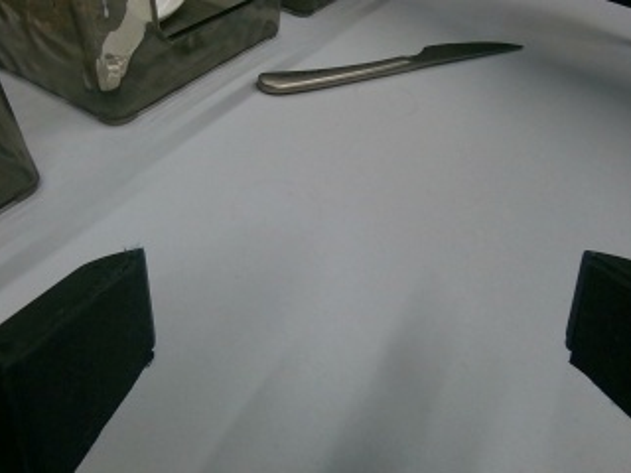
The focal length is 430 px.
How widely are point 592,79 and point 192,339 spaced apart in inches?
13.70

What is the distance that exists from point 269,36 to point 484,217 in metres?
0.19

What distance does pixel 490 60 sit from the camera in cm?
32.1

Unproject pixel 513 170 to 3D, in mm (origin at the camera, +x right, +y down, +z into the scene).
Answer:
(110, -37, 236)

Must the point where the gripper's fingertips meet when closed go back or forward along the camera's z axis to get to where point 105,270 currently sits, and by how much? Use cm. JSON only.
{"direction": "back", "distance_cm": 3.7}

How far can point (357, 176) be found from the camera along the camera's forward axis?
8.42 inches

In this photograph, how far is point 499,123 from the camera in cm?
26.6

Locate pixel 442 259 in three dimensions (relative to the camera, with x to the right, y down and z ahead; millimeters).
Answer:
(56, 10, 187)

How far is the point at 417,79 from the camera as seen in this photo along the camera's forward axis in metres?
0.29

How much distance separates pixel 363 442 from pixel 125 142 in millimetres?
169

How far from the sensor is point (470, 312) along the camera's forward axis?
0.559 feet

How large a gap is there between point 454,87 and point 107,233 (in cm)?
23.2

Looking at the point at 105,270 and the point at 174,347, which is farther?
the point at 174,347

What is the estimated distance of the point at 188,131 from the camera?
218 mm

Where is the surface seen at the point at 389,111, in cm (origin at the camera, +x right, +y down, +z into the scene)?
(4.4, -7.5, 25.6)

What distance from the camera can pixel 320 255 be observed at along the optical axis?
178 millimetres

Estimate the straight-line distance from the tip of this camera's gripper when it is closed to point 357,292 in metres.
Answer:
0.06

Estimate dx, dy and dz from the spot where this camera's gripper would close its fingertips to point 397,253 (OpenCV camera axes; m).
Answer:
(0.024, 0.000, 0.072)

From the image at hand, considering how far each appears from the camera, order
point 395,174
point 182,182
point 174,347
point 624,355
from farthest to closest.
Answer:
point 395,174
point 182,182
point 174,347
point 624,355

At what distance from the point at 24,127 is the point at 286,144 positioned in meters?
0.12

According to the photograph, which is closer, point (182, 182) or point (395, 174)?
point (182, 182)

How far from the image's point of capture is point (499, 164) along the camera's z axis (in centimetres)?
23.7

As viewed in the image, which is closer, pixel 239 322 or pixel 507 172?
pixel 239 322

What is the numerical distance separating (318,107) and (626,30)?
0.36 m

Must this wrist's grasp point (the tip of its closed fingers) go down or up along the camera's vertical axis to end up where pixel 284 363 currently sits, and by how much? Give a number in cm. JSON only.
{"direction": "down", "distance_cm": 3.6}

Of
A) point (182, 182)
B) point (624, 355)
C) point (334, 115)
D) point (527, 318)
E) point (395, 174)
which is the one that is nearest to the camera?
point (624, 355)

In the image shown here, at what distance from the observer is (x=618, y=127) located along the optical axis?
0.28 metres
